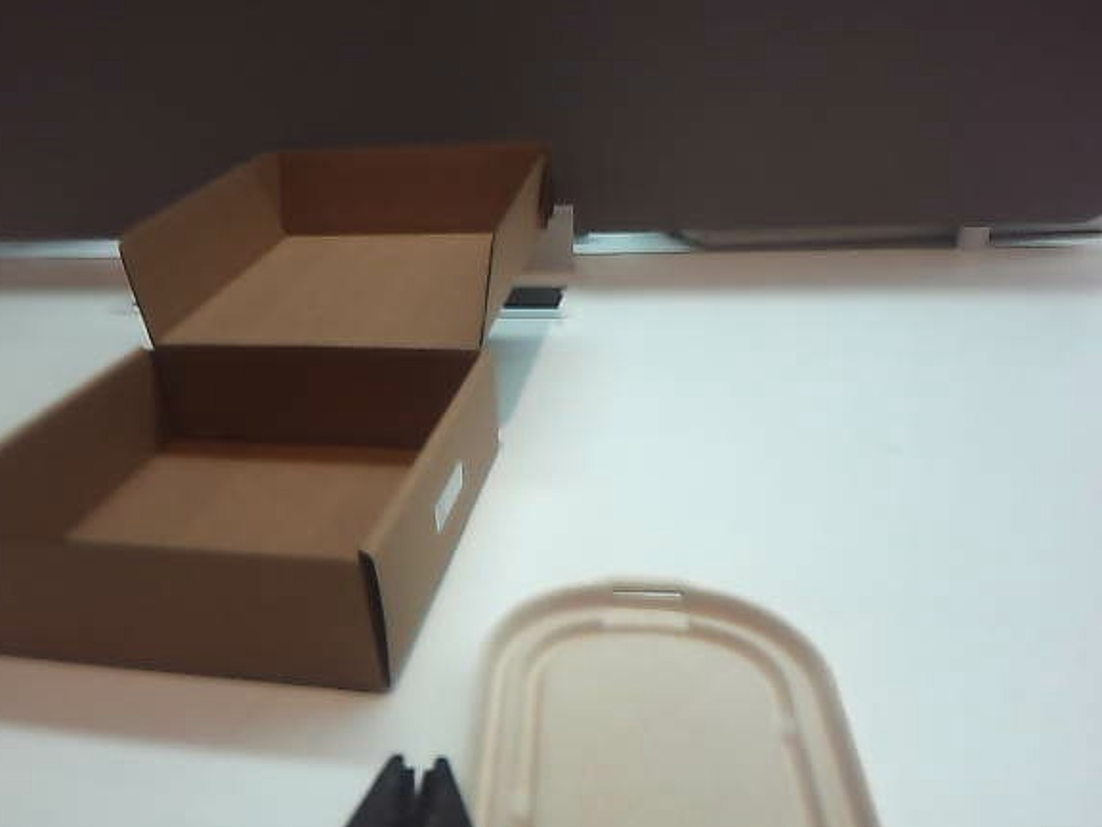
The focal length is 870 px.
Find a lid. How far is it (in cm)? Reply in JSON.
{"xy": [667, 763], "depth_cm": 29.1}
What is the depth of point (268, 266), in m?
0.587
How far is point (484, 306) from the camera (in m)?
0.451
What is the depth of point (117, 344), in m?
0.667
